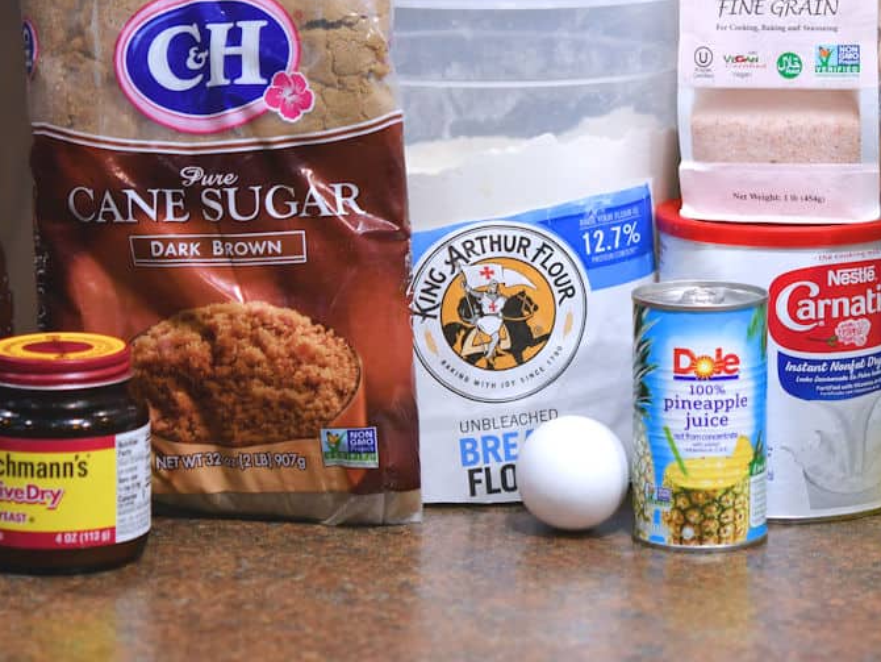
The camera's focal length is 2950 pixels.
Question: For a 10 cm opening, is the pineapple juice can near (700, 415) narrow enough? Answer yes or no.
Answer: yes

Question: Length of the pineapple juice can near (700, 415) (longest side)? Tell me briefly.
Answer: close to 10.3 cm

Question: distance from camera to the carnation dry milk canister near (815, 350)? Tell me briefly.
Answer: About 118.3 cm from the camera.

